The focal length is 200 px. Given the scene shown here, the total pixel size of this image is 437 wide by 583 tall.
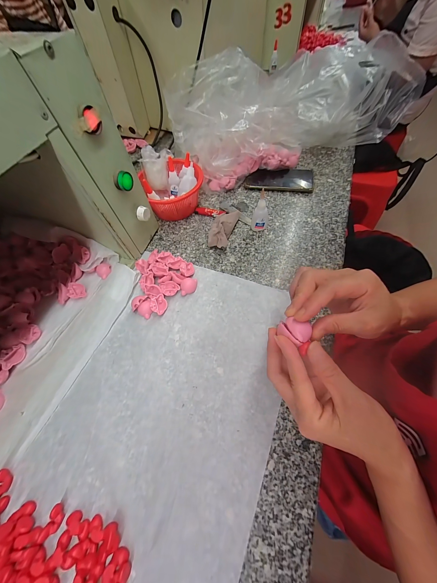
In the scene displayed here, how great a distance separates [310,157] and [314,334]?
57.3cm

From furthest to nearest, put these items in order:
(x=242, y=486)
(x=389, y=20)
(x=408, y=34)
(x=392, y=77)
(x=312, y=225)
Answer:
(x=389, y=20), (x=408, y=34), (x=392, y=77), (x=312, y=225), (x=242, y=486)

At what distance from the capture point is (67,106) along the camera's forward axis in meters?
0.230

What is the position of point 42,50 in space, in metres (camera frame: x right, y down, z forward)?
(-0.169, -0.232, 0.197)

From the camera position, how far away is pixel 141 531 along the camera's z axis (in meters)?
0.230

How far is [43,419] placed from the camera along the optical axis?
29.2 cm

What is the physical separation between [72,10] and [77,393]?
0.777 m

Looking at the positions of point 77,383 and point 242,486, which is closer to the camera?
point 242,486

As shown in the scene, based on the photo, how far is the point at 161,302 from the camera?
0.364 m

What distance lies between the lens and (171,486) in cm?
24.4

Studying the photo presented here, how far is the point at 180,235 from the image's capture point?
45.6cm

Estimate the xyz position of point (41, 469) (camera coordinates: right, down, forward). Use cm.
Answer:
(-23.2, 23.3, 26.4)

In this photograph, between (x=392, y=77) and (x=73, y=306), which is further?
(x=392, y=77)

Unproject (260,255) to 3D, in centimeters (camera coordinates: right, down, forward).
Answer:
(8.5, -7.2, 41.2)

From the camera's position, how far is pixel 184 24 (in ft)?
1.519

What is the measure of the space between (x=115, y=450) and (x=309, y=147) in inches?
31.06

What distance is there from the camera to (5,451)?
262mm

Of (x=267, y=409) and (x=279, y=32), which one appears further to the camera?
(x=279, y=32)

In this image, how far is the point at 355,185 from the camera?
885 mm

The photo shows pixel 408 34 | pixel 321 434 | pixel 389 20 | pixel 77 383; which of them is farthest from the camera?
pixel 389 20

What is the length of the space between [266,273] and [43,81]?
0.370 metres

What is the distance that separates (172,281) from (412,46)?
1.268 m

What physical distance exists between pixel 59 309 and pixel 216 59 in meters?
0.592
